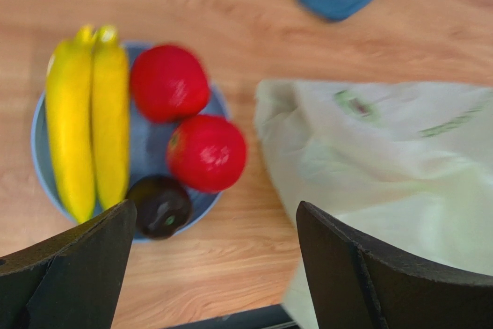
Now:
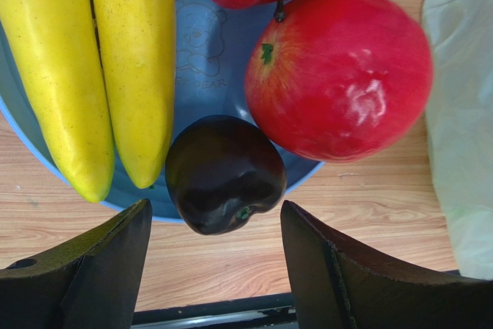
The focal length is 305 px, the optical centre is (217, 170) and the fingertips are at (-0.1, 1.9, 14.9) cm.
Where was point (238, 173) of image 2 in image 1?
[166, 197]
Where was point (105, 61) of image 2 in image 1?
[95, 147]
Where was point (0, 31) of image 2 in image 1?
[42, 135]
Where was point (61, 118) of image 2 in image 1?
[72, 171]
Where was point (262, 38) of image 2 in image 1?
[171, 134]
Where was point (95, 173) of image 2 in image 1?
[85, 203]
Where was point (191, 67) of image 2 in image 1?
[138, 153]
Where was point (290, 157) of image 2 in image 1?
[193, 193]
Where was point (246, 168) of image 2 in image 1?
[169, 195]
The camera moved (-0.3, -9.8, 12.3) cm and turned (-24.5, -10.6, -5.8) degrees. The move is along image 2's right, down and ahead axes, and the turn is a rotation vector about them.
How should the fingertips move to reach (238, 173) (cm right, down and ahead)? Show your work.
Match in image 1: (166, 197)
Lens distortion: small
With the camera's turn undone = (166, 197) rotated by (24.5, 10.6, 5.8) degrees = (227, 60)
Parallax in y = 60 - 173 = -113 px
Pixels from centre = 60 - 170 = -110 px
Depth = (focal length * move down - pixels from centre * move ahead) / parallax = (305 * (-9.8) - (-110) * 12.3) / (-113) = (-2989 - (-1353)) / (-113) = -1636 / (-113) = 14.5 cm
Right of the camera = (x - centre x) * depth / focal length = (238 - 217) * 14.5 / 305 = 1.0 cm
Down from the camera = (y - centre y) * depth / focal length = (173 - 170) * 14.5 / 305 = 0.1 cm
From the fingertips = (right, down, depth) - fingertips = (1.0, 0.1, 14.5) - (-0.1, 1.9, 14.9) = (1.1, -1.8, -0.4) cm
If I closed now, would that point be between the fingertips? maybe
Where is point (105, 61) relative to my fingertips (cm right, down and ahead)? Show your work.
Match in image 1: (95, 147)
Lens distortion: small
With the camera's turn undone = (95, 147) rotated by (24.5, 10.6, 5.8) degrees = (155, -3)
Parallax in y = -3 - 61 = -64 px
Pixels from centre = -3 - 170 = -173 px
Depth = (focal length * move down - pixels from centre * move ahead) / parallax = (305 * (-9.8) - (-173) * 12.3) / (-64) = (-2989 - (-2127.9)) / (-64) = -861.1 / (-64) = 13.5 cm
Right of the camera = (x - centre x) * depth / focal length = (105 - 217) * 13.5 / 305 = -5.0 cm
Down from the camera = (y - centre y) * depth / focal length = (61 - 170) * 13.5 / 305 = -4.8 cm
From the fingertips = (right, down, depth) - fingertips = (-5.0, -4.8, 13.5) - (-0.1, 1.9, 14.9) = (-4.9, -6.7, -1.4) cm
If I closed now, would that point be between the fingertips? no
